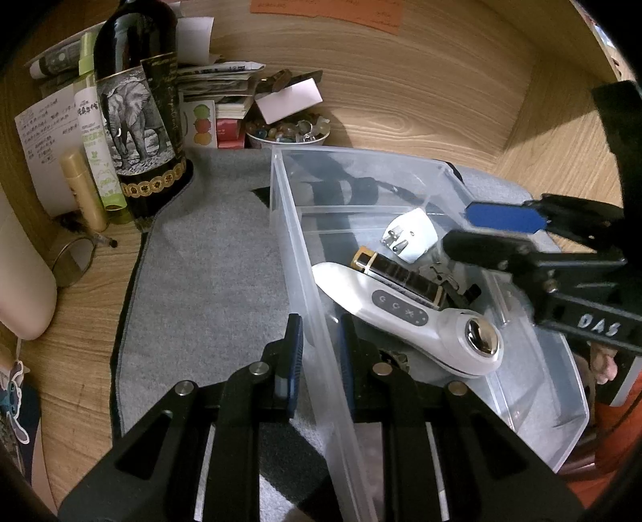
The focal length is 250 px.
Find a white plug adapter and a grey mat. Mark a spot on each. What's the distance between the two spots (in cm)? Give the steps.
White plug adapter: at (413, 235), depth ≈ 19.1 cm
Grey mat: at (209, 261), depth ≈ 18.1 cm
Difference across the image ≈ 16.5 cm
Depth difference = 19.1 - 18.1 = 1.0 cm
Straight-line distance = √(difference across the image² + depth difference²) = √(16.5² + 1.0²) = 16.5 cm
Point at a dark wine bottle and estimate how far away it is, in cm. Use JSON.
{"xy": [141, 121], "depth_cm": 11.9}
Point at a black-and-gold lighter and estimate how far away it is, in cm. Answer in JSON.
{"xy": [397, 273], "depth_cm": 18.1}
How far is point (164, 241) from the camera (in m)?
0.177
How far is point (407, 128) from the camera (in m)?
0.359
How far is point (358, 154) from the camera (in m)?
0.177
